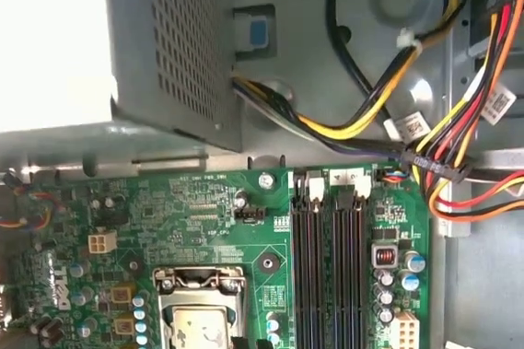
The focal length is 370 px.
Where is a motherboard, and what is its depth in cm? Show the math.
Pixel: (152, 268)
Edge pixels: (22, 309), (426, 266)
Apparent size = √((426 - 22)² + (309 - 266)²) = 406 px
Real size ≈ 22.2 cm
Depth = focal length × real size / apparent size = 370 × 22.2 / 406 = 20.2 cm
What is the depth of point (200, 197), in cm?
19.0
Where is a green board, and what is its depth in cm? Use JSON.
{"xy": [183, 225], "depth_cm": 19.3}
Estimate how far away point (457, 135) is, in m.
0.13
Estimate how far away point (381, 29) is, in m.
0.17
